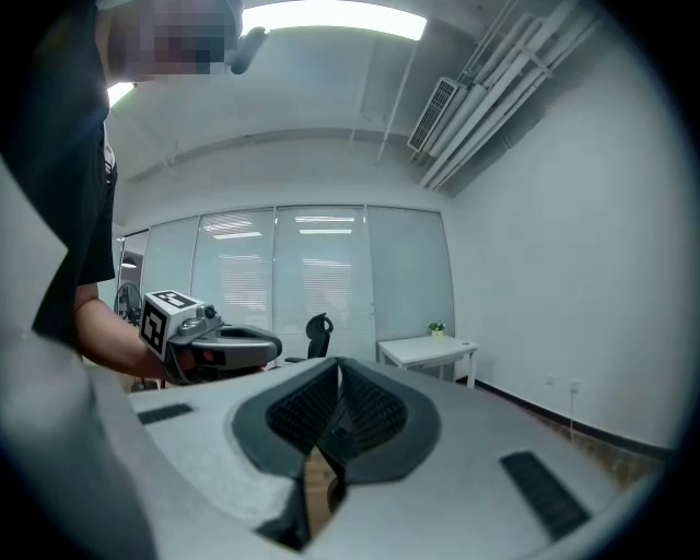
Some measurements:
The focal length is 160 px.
Operator: In terms of distance from the camera, does the surface at x=304, y=142 exceed the surface at x=216, y=223?
Robot: Yes
Operator: Need depth of the surface at x=324, y=292 from the camera. I need it in centimeters. Leave out the unit.
Robot: 170
Operator: The surface at x=365, y=330 — depth? I need it in centimeters. Leave out the unit.
Robot: 172
Operator: Find the distance between the surface at x=261, y=261 and the camera. I need it in centimeters. Leave out the unit.
Robot: 164
